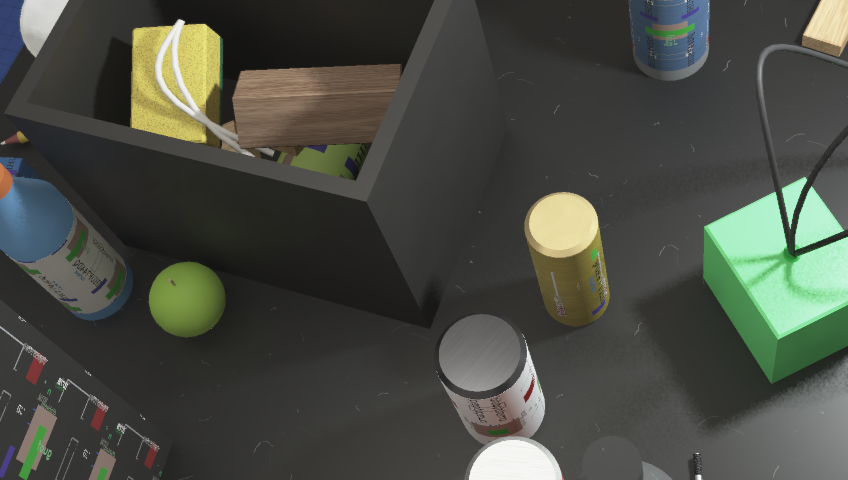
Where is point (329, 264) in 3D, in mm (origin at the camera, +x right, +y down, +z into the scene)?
(-74, 19, 953)

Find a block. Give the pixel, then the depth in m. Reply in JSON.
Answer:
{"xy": [313, 105], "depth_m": 0.927}

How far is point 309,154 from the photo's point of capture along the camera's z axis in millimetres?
1022

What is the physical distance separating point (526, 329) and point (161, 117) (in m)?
0.336

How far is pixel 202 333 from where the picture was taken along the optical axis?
102.6 centimetres

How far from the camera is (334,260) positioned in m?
0.940

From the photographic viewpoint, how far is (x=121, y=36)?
1.004 m

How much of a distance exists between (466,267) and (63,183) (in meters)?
0.402

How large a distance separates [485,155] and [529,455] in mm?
310

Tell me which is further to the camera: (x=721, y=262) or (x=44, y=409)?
(x=721, y=262)

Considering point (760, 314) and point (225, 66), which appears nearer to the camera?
point (760, 314)

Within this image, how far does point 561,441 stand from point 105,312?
414 mm

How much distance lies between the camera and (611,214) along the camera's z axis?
1021 mm

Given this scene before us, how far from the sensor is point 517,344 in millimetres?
853

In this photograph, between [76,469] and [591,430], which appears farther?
[591,430]

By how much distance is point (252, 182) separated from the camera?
85.7cm

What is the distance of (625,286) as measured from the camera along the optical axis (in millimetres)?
989

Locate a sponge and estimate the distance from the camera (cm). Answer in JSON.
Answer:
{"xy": [195, 78], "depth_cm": 96.0}

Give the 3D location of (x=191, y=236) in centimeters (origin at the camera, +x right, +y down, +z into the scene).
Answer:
(-19.3, -0.3, 101.3)
